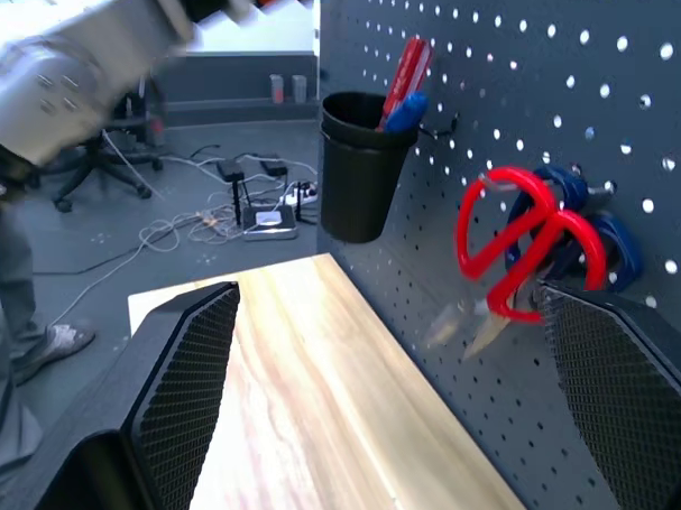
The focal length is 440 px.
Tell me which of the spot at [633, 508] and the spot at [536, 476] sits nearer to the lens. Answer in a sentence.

The spot at [633, 508] is nearer.

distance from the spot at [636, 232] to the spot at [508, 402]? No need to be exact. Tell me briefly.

Somewhere around 20 cm.

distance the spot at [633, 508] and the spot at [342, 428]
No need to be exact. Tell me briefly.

Somewhere around 38 cm.

